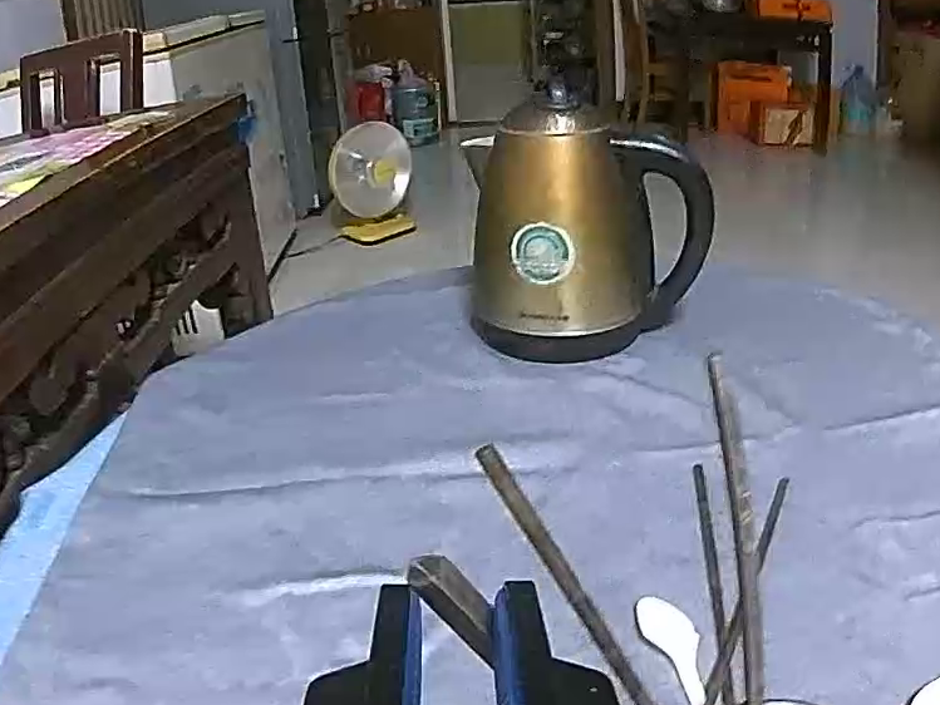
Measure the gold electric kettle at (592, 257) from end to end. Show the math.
True size ~ 21.8 cm
Endpoints: (582, 104), (599, 357)
Size in the image = sqrt((599 - 582)**2 + (357 - 104)**2) = 254 px
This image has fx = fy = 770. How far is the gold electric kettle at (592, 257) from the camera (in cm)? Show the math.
Depth = focal length * true size / size in the image = 770 * 21.8 / 254 = 66.1 cm
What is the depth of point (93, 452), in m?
0.589
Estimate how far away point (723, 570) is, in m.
0.433
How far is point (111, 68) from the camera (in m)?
1.326
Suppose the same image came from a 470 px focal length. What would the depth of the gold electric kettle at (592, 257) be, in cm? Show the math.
Depth = focal length * true size / size in the image = 470 * 21.8 / 254 = 40.3 cm
